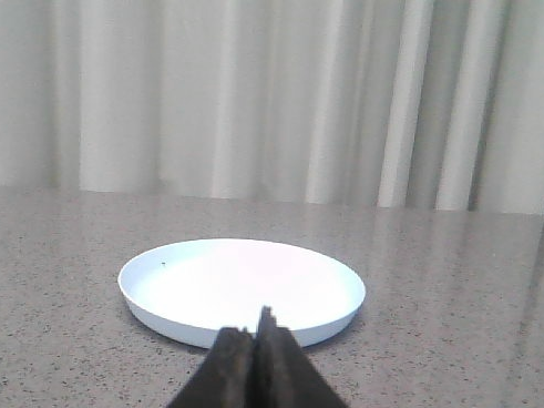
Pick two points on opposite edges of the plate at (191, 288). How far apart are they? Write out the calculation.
Actual size ≈ 17.6 cm
Edge pixels: (123, 294), (365, 291)
Size in pixels = √((365 - 123)² + (294 - 291)²) = 242 px
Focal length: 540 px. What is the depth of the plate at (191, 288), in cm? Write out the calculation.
Depth = focal length × actual size / size in pixels = 540 × 17.6 / 242 = 39.3 cm
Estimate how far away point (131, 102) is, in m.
0.724
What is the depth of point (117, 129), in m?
0.728
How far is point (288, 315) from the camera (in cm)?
39.9
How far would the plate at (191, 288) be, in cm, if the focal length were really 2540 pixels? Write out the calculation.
Depth = focal length × actual size / size in pixels = 2540 × 17.6 / 242 = 184.7 cm
